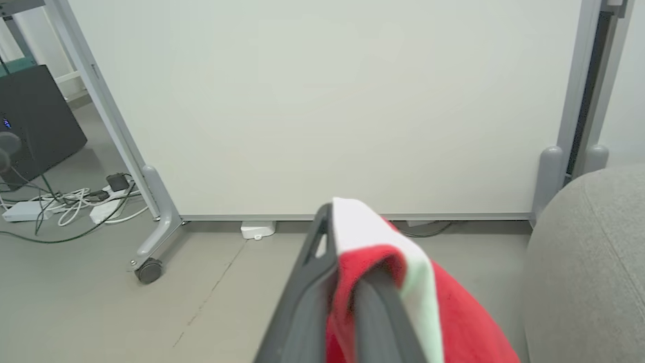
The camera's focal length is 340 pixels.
Which is the more distant of the spot at (438,51) and the spot at (72,232)?
A) the spot at (72,232)
B) the spot at (438,51)
-> A
How far off is the spot at (76,43) from whoever took this picture?
A) 19.1 in
B) 30.3 in
-> B
How much distance separates the camera from the spot at (266,42)?
A) 26.1 in
B) 14.0 in
C) 48.9 in
D) 91.5 in
-> A
Is the spot at (396,54) more remote from the camera than the spot at (194,278)?
A) Yes
B) No
-> B
Any idea how far the spot at (76,43) is from the spot at (266,42)?
A) 17.6 in
B) 8.7 in
C) 4.3 in
-> A
the depth at the spot at (237,186)?
A) 17.4 in
B) 34.6 in
C) 68.7 in
D) 136.6 in
-> B
